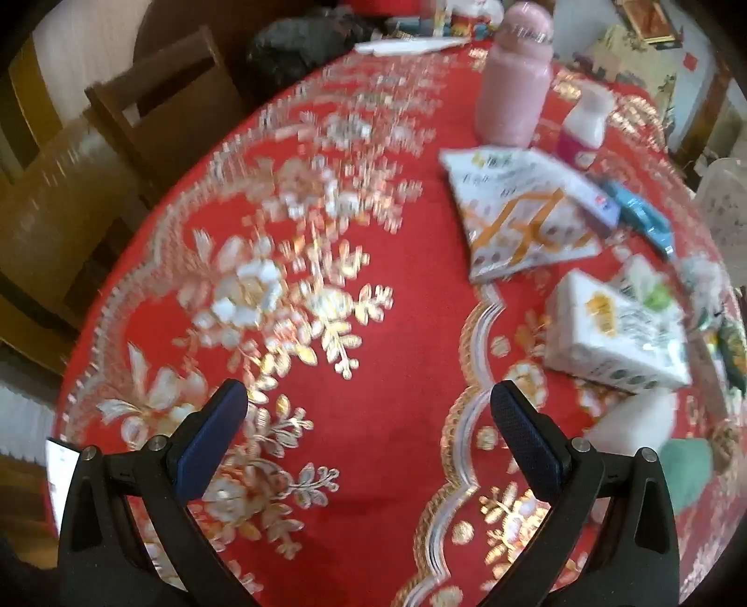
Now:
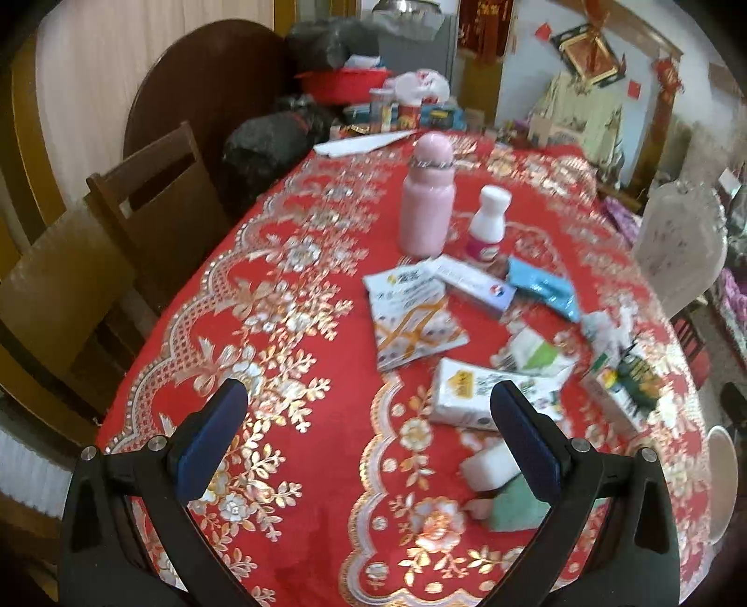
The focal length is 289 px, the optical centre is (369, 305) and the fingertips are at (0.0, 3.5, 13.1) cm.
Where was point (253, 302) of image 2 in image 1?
[276, 181]
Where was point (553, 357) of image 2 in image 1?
[668, 300]
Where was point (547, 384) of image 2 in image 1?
[677, 333]
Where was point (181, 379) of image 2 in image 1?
[163, 292]
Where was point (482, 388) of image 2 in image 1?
[623, 323]
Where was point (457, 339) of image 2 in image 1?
[584, 247]
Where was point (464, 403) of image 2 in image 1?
[608, 344]
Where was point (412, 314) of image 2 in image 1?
[517, 205]
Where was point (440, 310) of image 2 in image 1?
[561, 202]
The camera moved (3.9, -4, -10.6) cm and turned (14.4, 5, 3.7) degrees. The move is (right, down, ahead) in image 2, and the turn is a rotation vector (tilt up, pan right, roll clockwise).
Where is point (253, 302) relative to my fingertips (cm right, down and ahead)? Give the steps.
Match in image 1: (276, 181)
Lens distortion: too large to triangulate
Estimated depth ≈ 34.9 cm
Right of the camera ≈ -14.8 cm
Down from the camera ≈ -0.4 cm
Offset = (right, down, depth) - fingertips = (-14.8, -0.4, 34.9) - (0.0, 3.5, 13.1) = (-14.8, -3.9, 21.8) cm
Between the fingers? no
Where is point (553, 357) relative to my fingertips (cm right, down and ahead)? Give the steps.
Match in image 1: (668, 300)
Lens distortion: too large to triangulate
Estimated depth ≈ 26.9 cm
Right of the camera ≈ 20.4 cm
Down from the camera ≈ 5.8 cm
Offset = (right, down, depth) - fingertips = (20.4, 5.8, 26.9) - (0.0, 3.5, 13.1) = (20.4, 2.3, 13.8) cm
Between the fingers? no
